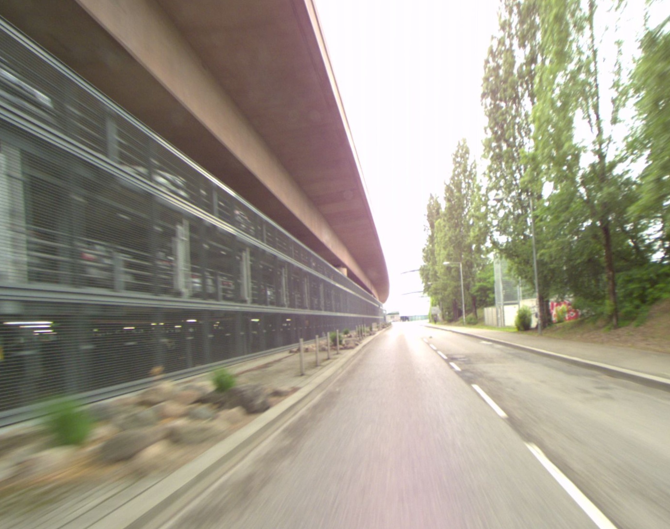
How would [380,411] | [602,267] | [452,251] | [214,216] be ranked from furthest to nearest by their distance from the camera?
[452,251], [602,267], [214,216], [380,411]

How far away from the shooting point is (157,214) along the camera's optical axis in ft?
39.1

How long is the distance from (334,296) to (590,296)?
19.0 m

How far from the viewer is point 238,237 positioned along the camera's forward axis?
52.6ft

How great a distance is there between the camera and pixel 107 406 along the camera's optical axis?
8.61 meters

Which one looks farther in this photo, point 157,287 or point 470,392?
point 157,287

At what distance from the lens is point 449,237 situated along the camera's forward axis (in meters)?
58.4

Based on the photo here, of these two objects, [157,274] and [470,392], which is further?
[157,274]

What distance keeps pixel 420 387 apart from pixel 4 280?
7.67 metres

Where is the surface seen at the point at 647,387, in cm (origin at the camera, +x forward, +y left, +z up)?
(759, -614, -237)

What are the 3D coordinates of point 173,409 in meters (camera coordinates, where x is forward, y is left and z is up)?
(7.37, 2.57, -2.39)

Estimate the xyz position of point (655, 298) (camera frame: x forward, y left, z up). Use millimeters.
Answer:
(16960, -13775, -1352)

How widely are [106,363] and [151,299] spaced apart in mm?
2220

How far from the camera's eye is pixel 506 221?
28.0 m

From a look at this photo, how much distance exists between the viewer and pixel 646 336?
16240mm

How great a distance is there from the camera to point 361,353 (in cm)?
1816

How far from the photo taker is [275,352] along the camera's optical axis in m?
19.1

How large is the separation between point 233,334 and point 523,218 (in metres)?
20.2

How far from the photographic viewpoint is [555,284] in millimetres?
24979

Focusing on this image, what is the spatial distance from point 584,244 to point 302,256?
15636 millimetres

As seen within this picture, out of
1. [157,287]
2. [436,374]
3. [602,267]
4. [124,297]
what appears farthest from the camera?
[602,267]

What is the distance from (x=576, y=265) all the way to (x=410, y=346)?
12198 mm

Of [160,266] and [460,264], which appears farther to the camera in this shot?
[460,264]
